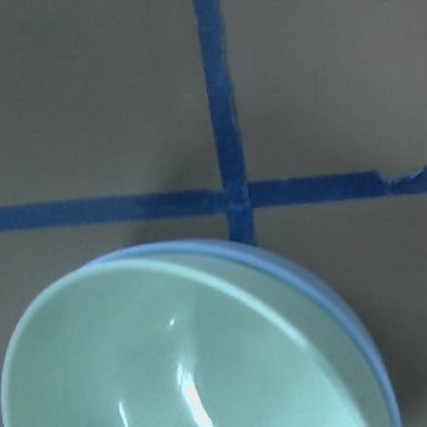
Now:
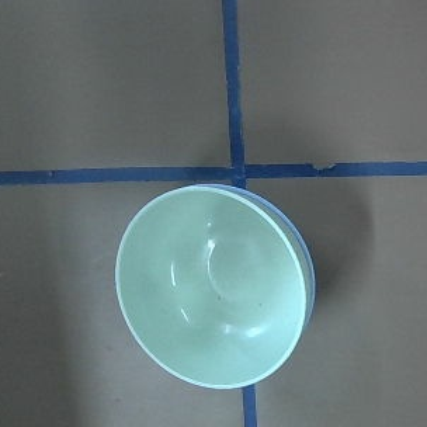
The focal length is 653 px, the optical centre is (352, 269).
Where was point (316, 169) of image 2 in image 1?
[387, 181]
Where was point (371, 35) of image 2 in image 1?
out of view
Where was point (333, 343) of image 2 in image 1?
out of view
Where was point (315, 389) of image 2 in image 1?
out of view
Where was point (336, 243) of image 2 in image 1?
out of view
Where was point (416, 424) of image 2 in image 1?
out of view
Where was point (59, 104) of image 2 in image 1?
out of view
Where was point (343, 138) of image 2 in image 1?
out of view
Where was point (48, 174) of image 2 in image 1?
out of view
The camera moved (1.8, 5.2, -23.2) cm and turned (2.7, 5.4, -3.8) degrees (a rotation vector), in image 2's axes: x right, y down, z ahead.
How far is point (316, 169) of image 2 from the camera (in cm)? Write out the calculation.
Match in image 1: (387, 181)
Lens distortion: small
Corrected for the turn = (387, 181) rotated by (-2.7, -5.4, 3.8) degrees = (330, 213)
Parallax in y = 213 − 169 = 44 px
Pixels from centre = 213 − 269 = -56 px
Depth = (focal length × move down − pixels from centre × move ahead) ÷ parallax = (653 × 5.2 − (-56) × (-23.2)) ÷ 44 = (3395.6 − 1299.2) ÷ 44 = 2096.4 ÷ 44 = 47.6 cm
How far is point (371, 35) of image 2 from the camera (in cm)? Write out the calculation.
Match in image 1: out of view, so can't triangulate
Depth by eye ≈ 44.7 cm
